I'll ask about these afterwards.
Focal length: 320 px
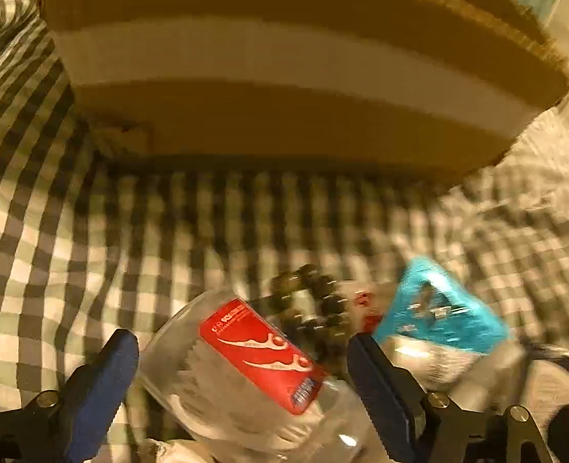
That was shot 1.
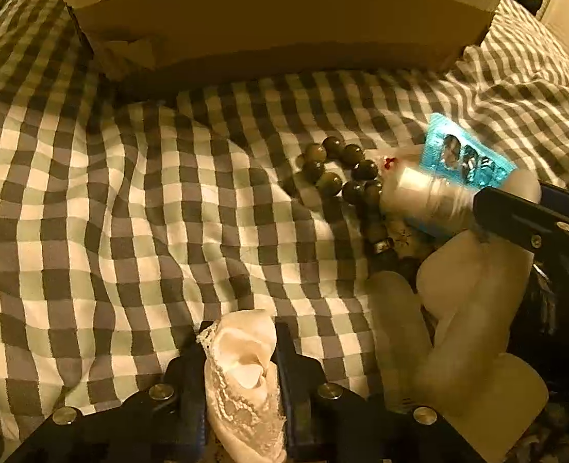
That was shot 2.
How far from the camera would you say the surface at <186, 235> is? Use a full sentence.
From where the picture was taken, the surface at <186, 235> is about 137 millimeters away.

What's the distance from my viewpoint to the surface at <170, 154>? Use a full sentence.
The surface at <170, 154> lies at roughly 151 millimeters from the camera.

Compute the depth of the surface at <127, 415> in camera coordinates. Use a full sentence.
Relative to the camera, the surface at <127, 415> sits at a depth of 61 millimeters.

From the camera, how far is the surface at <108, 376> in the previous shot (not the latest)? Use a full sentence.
From where the picture was taken, the surface at <108, 376> in the previous shot (not the latest) is about 74 millimeters away.

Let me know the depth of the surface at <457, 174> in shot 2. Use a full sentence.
The camera is separated from the surface at <457, 174> in shot 2 by 150 millimeters.

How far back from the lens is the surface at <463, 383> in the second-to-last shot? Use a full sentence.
The surface at <463, 383> in the second-to-last shot sits 117 millimeters from the camera.

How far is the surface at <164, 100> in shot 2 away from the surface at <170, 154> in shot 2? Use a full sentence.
The real-world distance between the surface at <164, 100> in shot 2 and the surface at <170, 154> in shot 2 is approximately 53 millimeters.

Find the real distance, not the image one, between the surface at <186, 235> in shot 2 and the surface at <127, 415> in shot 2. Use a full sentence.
The distance separating the surface at <186, 235> in shot 2 and the surface at <127, 415> in shot 2 is roughly 87 millimeters.

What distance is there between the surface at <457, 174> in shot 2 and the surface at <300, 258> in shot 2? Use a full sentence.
The 3D distance between the surface at <457, 174> in shot 2 and the surface at <300, 258> in shot 2 comes to 97 millimeters.

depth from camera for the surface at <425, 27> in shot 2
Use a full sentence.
The depth of the surface at <425, 27> in shot 2 is 161 millimeters.

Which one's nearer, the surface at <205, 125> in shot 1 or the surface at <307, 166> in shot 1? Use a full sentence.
Between the surface at <307, 166> in shot 1 and the surface at <205, 125> in shot 1, the nearer to the camera turns out to be the surface at <205, 125> in shot 1.

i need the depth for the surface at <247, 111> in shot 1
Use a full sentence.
The picture puts the surface at <247, 111> in shot 1 at a depth of 133 millimeters.

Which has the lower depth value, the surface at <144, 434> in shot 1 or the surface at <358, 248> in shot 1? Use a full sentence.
From the camera's viewpoint, the closer of the surface at <144, 434> in shot 1 and the surface at <358, 248> in shot 1 is the surface at <144, 434> in shot 1.

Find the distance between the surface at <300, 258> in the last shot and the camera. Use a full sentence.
The camera sees the surface at <300, 258> in the last shot at a depth of 151 millimeters.

